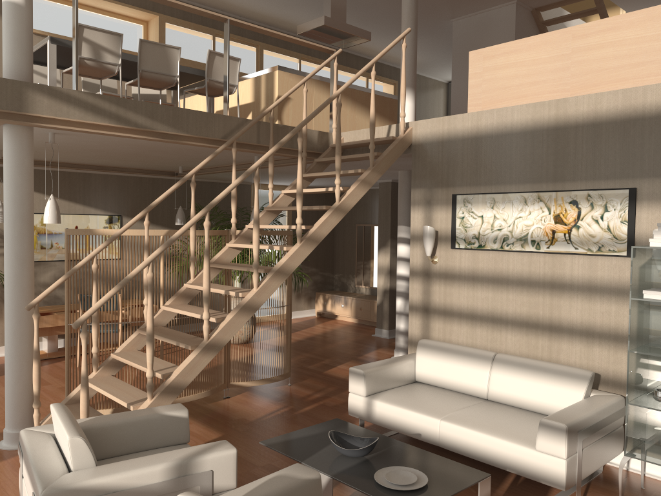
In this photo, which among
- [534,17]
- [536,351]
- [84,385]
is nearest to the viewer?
[84,385]

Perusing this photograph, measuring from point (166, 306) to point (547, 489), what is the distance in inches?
123

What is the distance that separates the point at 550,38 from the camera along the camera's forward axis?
4658 millimetres

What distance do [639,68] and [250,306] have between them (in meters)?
3.34

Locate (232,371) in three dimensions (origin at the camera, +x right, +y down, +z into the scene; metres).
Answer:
(-1.14, 1.43, 6.60)

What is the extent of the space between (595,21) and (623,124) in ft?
3.01

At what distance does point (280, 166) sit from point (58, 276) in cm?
338

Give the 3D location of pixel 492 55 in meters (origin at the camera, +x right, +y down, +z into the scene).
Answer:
(1.42, -1.70, 5.04)

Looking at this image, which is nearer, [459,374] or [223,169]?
[459,374]

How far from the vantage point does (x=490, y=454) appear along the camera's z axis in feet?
11.9

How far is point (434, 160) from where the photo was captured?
17.3ft

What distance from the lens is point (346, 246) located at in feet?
35.6

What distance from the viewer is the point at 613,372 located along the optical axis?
4151mm

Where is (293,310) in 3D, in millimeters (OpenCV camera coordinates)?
(-677, 1137, 10448)

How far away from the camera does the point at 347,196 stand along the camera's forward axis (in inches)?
193

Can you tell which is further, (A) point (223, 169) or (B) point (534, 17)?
(B) point (534, 17)

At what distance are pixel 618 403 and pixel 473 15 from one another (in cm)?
712

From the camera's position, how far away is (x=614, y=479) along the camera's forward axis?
390cm

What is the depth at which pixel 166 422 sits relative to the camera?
3376mm

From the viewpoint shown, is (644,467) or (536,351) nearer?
(644,467)

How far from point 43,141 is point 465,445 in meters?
4.72

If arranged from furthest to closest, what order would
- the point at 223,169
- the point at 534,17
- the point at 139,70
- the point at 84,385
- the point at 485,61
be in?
the point at 534,17 > the point at 223,169 > the point at 139,70 > the point at 485,61 > the point at 84,385

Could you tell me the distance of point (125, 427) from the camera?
325 centimetres
